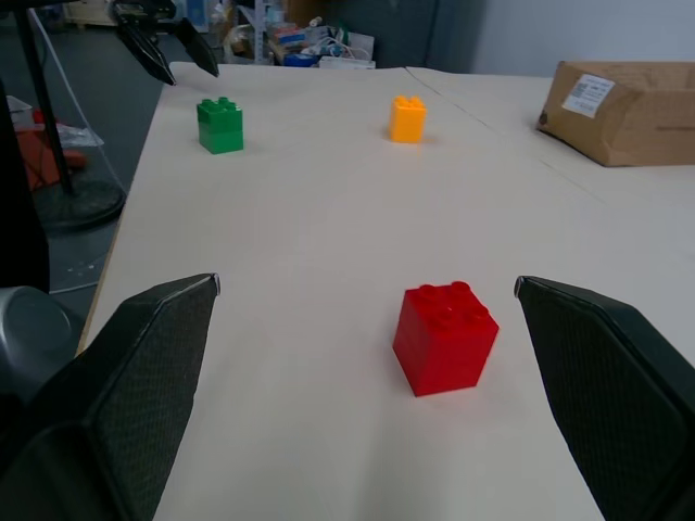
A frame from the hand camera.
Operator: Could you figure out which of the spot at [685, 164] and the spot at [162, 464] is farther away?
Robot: The spot at [685, 164].
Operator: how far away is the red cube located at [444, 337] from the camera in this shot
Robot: Approximately 17.0 cm.
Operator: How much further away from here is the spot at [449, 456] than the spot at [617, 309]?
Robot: Approximately 9.1 cm.
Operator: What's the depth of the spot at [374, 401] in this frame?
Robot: Approximately 18.3 cm.
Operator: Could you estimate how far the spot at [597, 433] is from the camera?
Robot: Approximately 7.0 cm.
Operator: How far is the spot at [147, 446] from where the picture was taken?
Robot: Approximately 6.4 cm.
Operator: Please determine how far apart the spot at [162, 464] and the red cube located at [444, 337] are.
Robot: Approximately 12.3 cm.
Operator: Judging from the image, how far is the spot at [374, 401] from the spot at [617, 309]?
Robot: Approximately 12.7 cm.
